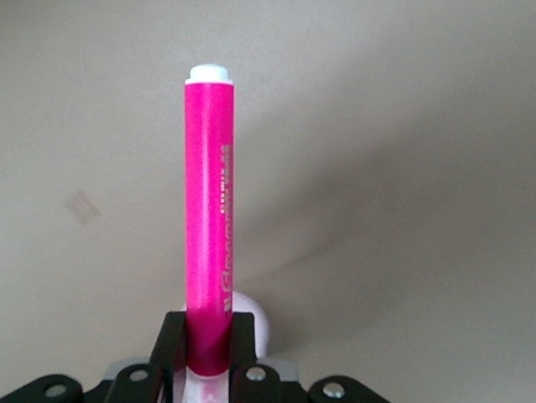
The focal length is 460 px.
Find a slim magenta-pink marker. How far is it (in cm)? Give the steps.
Pixel: (207, 87)
Opposite edges: (209, 64), (209, 374)
Apparent span = 374 − 64 = 310 px
Physical span ≈ 9.7 cm
Distance from the camera = focal length × physical span ÷ apparent span = 460 × 9.7 ÷ 310 = 14.4 cm
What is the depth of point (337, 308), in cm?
41.1
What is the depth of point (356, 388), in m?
0.11
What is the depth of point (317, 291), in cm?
41.0
